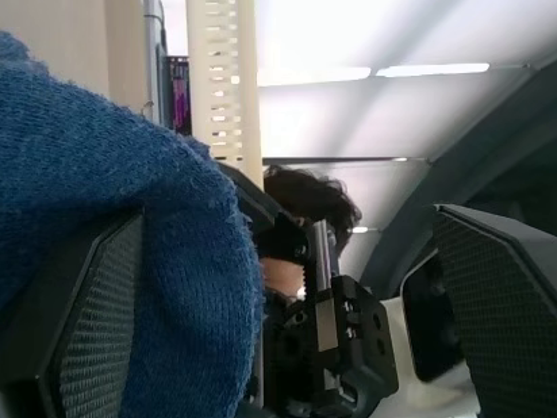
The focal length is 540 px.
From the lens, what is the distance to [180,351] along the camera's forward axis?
0.11 meters

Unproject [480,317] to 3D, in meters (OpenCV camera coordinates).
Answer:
(0.032, 0.017, 0.088)

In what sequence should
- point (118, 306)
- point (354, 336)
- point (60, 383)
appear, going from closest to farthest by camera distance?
point (60, 383), point (118, 306), point (354, 336)

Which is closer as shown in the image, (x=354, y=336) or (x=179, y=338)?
(x=179, y=338)

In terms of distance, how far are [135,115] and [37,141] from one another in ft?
0.06

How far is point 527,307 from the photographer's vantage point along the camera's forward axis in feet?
0.24

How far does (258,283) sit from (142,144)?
0.136 feet

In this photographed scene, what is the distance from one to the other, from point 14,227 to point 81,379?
0.03 meters

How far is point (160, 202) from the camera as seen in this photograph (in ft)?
0.34

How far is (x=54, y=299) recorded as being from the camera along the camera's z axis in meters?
0.07

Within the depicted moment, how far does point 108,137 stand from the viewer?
0.09 meters

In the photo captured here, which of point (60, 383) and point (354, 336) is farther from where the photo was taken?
point (354, 336)

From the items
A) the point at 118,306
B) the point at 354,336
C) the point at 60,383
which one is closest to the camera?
the point at 60,383

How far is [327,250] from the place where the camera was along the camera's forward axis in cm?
22.1

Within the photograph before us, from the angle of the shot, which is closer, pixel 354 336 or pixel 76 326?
pixel 76 326

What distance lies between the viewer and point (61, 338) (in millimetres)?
63

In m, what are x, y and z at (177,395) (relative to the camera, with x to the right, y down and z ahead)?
(-0.022, 0.040, 0.113)

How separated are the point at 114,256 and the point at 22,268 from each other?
0.02 meters

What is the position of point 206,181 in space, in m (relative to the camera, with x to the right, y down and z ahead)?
(-0.014, -0.005, 0.104)

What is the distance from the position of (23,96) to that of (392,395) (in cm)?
16.6

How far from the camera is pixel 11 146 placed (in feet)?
0.25

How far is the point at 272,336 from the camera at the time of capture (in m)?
0.20
